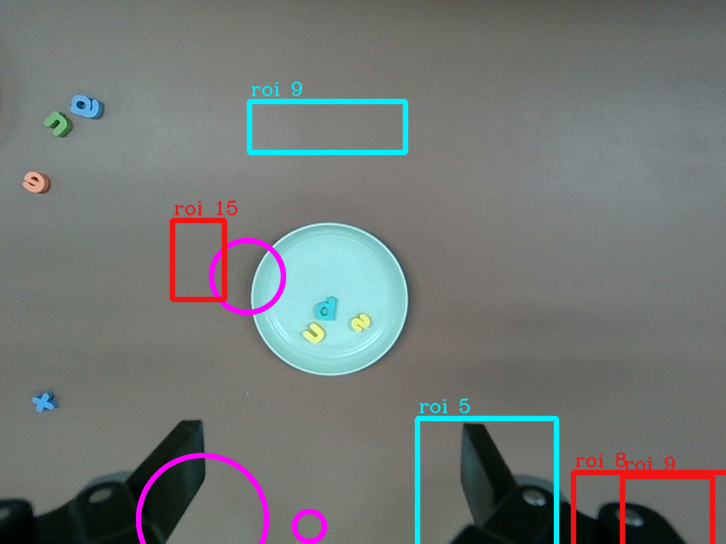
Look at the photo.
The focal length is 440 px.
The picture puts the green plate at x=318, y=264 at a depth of five hundred sixty-seven millimetres.
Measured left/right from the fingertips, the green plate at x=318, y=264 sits forty-seven millimetres to the left.
